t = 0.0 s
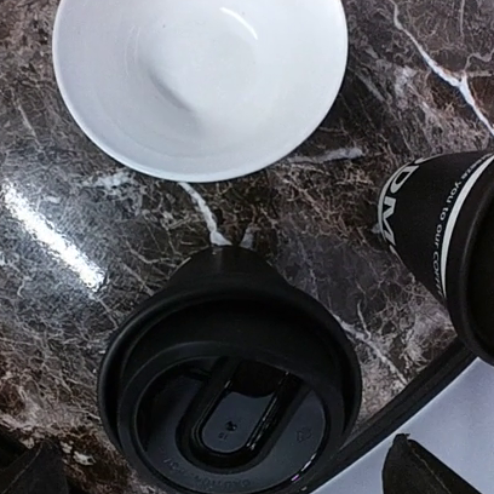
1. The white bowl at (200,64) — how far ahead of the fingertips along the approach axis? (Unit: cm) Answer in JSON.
{"value_cm": 15.2}
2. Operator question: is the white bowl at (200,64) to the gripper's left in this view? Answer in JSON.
{"value": true}
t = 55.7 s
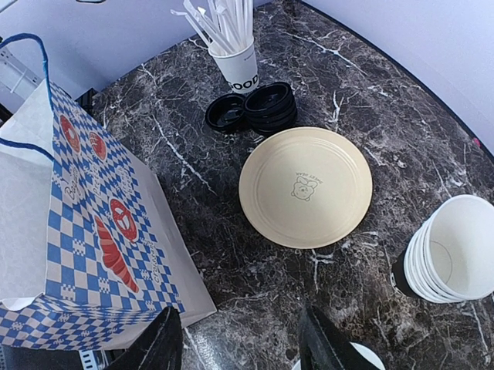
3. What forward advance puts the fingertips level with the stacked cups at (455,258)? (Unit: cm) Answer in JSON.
{"value_cm": 6.5}
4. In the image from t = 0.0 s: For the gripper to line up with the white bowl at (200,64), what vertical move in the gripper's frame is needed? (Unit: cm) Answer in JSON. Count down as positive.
{"down_cm": -9.2}
